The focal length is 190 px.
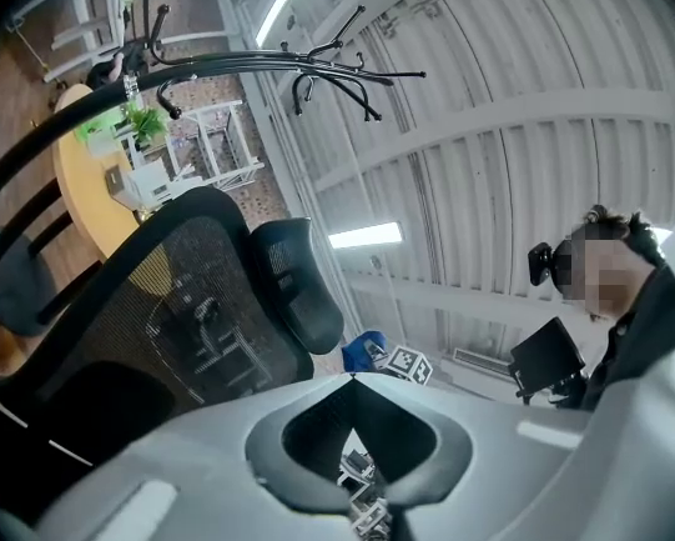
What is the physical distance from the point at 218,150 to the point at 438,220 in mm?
3142

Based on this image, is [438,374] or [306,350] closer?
[306,350]

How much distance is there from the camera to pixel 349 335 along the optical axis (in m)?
3.72

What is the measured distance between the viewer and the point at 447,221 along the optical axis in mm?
1756

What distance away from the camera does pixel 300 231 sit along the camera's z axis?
1.156 ft

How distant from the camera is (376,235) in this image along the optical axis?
6.059 feet

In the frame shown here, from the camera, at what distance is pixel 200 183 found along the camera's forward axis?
2.703ft

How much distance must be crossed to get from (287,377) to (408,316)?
9.126 feet

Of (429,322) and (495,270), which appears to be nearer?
(495,270)

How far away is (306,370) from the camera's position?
0.47m

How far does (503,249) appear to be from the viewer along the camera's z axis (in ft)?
4.60

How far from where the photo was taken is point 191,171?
1.88 m

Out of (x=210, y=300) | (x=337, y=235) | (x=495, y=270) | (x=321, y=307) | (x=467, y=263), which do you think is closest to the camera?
(x=210, y=300)

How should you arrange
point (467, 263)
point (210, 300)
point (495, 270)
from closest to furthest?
point (210, 300) < point (495, 270) < point (467, 263)

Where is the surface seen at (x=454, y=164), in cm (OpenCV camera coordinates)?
(106.1, -98.6, 143.4)

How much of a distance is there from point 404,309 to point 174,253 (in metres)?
3.00

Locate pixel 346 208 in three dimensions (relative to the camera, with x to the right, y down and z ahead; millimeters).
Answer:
(122, -898, 2639)

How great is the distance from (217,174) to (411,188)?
2.21 metres

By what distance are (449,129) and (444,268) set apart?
1.45 meters

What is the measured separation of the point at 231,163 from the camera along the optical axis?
245.0 centimetres

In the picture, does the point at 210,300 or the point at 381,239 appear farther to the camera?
the point at 381,239

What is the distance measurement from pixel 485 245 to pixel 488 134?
1.00 m

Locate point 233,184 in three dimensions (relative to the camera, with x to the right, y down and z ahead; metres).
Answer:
(-1.466, -1.225, 2.382)
